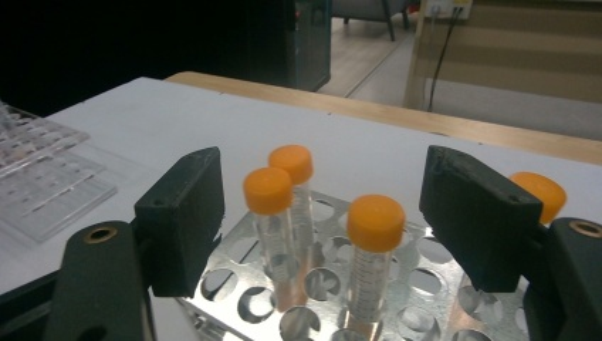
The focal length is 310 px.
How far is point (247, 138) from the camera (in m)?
0.409
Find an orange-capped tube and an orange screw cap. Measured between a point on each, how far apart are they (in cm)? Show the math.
Orange-capped tube: pixel (375, 215), depth ≈ 11.0 cm
Orange screw cap: pixel (269, 185), depth ≈ 12.8 cm
Offset across the image ≈ 4.1 cm
Depth offset = 12.8 - 11.0 = 1.8 cm
Straight-line distance = √(offset across the image² + depth offset²) = √(4.1² + 1.8²) = 4.5 cm
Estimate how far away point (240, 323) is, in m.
0.140
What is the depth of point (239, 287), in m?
0.153
